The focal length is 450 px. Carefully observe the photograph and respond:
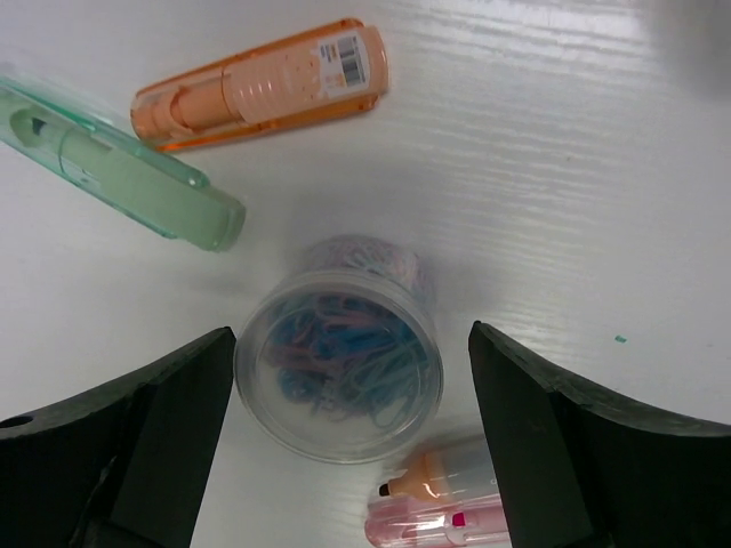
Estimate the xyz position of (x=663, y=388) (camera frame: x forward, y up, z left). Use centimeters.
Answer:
(17.5, -4.4, -11.6)

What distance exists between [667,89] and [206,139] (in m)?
0.150

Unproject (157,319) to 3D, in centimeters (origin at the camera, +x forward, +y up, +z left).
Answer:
(18.4, -1.7, 8.6)

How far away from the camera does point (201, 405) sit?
0.390ft

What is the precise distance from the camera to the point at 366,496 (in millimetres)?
205

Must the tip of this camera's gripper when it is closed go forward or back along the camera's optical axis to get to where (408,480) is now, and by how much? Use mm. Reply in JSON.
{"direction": "forward", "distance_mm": 38}

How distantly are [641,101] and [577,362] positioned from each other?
0.095 meters

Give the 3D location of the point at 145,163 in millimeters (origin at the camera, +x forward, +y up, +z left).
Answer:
(153, 39, 76)

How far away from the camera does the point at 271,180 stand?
161mm

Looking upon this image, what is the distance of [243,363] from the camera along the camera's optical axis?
0.129m

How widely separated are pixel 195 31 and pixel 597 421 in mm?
159

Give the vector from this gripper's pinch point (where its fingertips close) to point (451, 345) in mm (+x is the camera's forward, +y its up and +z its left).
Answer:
(28, -7, -38)

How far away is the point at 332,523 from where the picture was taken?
0.699 ft

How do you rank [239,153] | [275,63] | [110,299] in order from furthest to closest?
[110,299] > [239,153] > [275,63]

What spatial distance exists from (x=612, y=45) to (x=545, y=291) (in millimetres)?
83

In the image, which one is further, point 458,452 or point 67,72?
point 458,452

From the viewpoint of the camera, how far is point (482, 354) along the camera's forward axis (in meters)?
0.135

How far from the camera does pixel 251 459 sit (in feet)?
0.671

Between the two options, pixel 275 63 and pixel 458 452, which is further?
pixel 458 452

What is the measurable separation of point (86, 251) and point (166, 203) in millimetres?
50

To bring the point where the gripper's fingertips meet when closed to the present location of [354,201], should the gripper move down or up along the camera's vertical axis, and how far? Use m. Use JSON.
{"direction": "up", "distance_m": 0.046}

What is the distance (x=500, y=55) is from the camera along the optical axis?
5.58 inches

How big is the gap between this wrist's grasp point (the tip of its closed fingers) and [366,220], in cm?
4.2

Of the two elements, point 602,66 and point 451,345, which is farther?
point 451,345

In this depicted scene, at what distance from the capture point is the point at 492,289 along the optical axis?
0.550 feet

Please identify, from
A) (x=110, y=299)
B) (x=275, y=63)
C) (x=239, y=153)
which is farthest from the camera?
(x=110, y=299)

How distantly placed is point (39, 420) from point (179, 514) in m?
0.046
